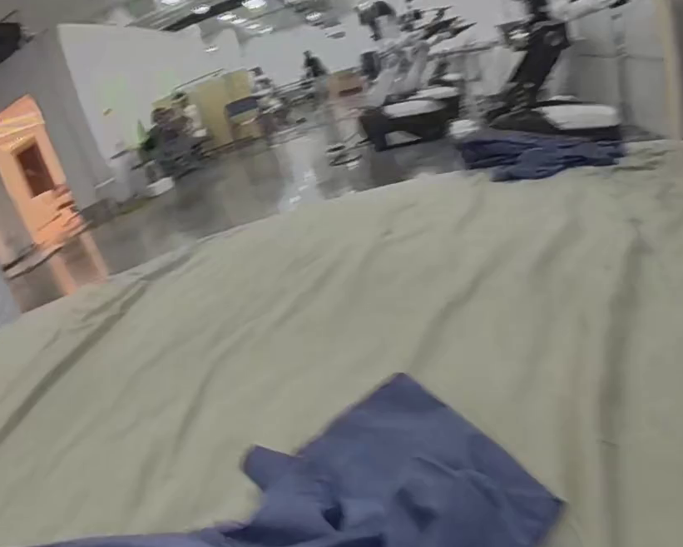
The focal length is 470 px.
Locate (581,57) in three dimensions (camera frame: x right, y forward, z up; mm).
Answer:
(1822, 3338, 1868)

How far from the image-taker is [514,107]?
2.355 m

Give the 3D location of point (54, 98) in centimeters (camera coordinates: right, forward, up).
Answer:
(-429.0, 618.1, 282.8)

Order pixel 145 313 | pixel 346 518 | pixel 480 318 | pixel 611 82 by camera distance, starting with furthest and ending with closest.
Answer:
pixel 611 82
pixel 145 313
pixel 480 318
pixel 346 518

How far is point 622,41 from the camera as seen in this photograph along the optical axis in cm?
264.3

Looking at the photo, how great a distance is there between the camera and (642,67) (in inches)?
98.64

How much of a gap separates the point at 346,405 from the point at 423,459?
9.5 cm

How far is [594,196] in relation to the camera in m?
0.612

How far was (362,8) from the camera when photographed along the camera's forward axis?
361.8 cm

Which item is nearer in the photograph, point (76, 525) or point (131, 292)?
point (76, 525)

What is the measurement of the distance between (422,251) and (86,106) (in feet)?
23.933

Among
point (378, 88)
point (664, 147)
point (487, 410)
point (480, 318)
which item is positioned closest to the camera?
point (487, 410)

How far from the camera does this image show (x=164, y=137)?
256.86 inches

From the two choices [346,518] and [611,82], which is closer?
[346,518]

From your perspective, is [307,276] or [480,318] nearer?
[480,318]

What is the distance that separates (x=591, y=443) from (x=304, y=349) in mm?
269

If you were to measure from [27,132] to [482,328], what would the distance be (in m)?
8.177

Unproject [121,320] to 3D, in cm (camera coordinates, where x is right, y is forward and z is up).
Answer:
(-34.5, 69.6, -5.7)

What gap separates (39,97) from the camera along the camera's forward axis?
6166mm

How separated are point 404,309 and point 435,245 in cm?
15.5

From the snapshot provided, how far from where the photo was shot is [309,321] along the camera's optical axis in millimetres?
483

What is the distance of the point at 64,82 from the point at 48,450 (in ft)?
24.566

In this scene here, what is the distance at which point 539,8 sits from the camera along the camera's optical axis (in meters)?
2.098
